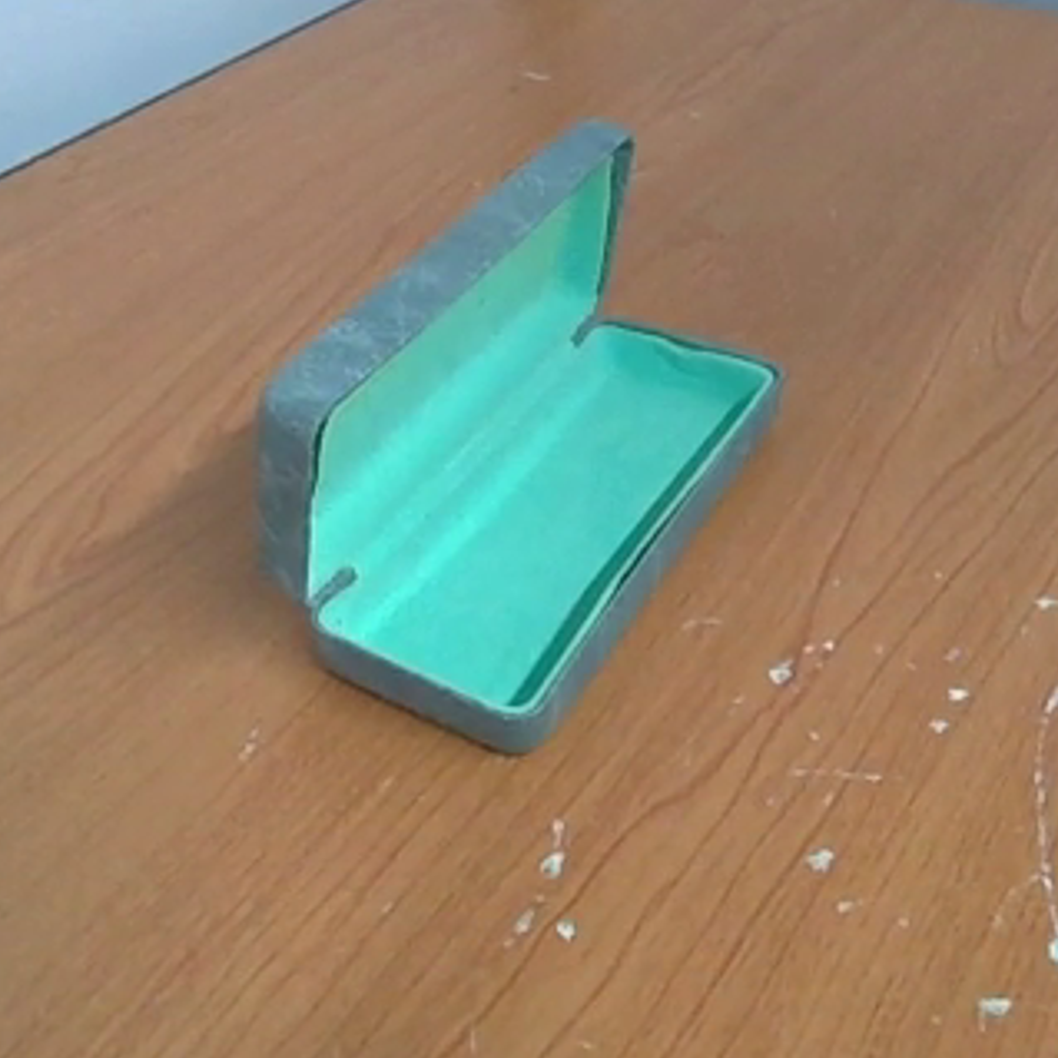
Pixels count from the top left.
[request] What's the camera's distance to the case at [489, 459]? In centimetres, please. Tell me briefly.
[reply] From where the picture was taken, the case at [489, 459] is about 37.5 cm away.
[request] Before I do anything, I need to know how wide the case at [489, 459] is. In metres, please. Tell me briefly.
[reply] The case at [489, 459] is approximately 0.103 m in width.
